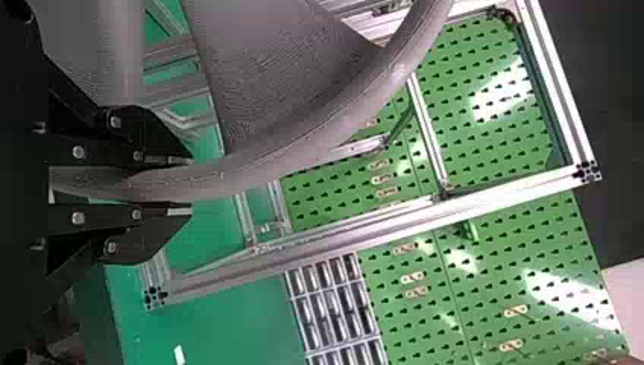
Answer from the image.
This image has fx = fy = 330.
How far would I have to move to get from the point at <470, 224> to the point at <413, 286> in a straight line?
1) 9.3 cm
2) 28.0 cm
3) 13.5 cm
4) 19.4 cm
2)
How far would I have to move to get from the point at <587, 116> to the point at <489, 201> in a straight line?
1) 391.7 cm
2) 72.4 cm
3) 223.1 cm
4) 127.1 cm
4)
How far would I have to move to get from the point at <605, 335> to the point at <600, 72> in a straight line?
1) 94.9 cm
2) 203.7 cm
1)
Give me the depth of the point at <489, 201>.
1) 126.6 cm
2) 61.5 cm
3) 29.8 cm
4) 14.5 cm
3)
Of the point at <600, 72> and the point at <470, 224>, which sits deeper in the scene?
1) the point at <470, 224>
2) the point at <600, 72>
2)
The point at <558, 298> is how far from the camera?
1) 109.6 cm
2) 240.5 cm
1)
